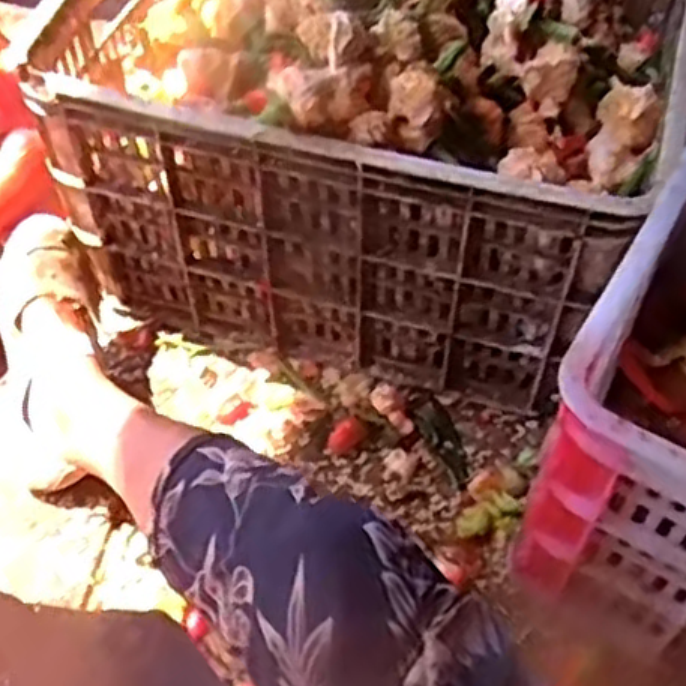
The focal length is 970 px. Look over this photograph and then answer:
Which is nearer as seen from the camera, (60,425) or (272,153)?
(272,153)

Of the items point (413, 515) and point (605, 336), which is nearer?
point (605, 336)

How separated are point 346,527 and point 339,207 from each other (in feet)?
1.05

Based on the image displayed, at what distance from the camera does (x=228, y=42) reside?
800mm

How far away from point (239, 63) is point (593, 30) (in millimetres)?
338

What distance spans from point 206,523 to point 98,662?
27.8cm

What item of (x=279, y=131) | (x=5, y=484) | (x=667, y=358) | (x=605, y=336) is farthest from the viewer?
(x=5, y=484)

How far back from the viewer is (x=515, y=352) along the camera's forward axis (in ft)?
2.78

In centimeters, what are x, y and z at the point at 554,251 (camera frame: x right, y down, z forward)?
(15.9, -6.9, 72.4)

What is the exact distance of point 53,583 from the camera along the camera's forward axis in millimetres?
811

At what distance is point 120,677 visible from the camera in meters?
0.32

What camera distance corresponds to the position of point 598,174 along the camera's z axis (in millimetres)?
765

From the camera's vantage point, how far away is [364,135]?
702 millimetres

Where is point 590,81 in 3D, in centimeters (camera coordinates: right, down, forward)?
(19.7, -20.8, 76.1)

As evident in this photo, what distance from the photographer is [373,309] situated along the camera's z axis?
0.84 meters

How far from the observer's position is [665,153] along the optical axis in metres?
0.68

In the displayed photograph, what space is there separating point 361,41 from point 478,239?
0.593 feet

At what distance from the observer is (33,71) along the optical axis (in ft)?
2.42

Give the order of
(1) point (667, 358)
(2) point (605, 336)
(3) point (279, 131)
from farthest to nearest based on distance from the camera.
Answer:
1. (1) point (667, 358)
2. (3) point (279, 131)
3. (2) point (605, 336)

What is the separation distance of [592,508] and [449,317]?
0.777ft

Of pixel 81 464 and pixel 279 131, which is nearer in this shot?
pixel 279 131

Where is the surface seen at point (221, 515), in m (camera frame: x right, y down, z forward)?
(-0.073, 0.103, 0.585)

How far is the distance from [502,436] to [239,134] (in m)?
0.38
